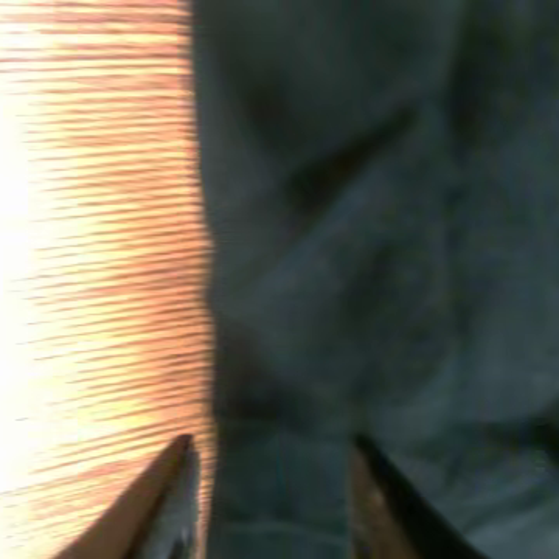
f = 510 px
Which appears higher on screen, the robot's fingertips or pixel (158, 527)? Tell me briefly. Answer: In the frame, the robot's fingertips appear higher than pixel (158, 527).
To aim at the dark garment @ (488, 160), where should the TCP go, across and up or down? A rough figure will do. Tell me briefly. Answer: You'd go 0.06 metres to the right and 0.04 metres up.
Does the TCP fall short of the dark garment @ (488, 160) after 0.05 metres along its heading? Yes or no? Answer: yes
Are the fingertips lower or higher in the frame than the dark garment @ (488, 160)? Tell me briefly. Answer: The fingertips are lower in the frame.
